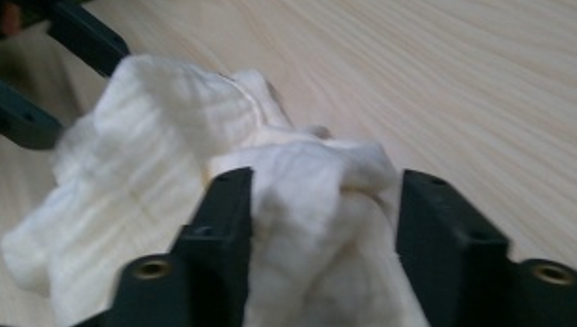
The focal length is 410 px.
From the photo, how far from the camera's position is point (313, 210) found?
0.411 feet

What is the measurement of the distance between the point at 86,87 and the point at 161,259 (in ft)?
0.67

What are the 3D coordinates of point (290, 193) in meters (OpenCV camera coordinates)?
(0.001, 0.010, 0.128)

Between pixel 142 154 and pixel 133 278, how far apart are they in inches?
3.39

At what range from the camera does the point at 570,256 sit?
0.15 m

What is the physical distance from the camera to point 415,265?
0.09m

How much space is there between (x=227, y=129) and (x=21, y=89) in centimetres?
15.5

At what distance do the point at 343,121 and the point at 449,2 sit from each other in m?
0.11

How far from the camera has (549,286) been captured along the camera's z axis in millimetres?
64

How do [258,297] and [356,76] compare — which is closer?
[258,297]

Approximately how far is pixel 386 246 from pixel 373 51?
0.413 ft

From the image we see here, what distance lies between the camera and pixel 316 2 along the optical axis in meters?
0.26

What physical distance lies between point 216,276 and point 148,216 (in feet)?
0.27

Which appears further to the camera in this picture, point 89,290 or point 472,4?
point 472,4

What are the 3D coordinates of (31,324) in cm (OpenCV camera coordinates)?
(-9.9, 6.2, 15.4)

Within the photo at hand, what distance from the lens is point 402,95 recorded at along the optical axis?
20.3cm

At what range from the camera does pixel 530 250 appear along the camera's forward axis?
0.489 feet

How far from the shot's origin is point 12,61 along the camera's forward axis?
26.5 cm

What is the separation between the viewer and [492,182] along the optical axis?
0.551 ft

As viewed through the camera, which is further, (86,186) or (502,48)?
(502,48)

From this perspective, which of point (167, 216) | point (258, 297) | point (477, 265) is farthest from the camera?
point (167, 216)

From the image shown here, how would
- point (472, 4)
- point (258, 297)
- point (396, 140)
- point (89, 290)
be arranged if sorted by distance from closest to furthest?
1. point (258, 297)
2. point (89, 290)
3. point (396, 140)
4. point (472, 4)

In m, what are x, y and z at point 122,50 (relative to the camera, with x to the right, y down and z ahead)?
(-0.079, -0.054, 0.195)
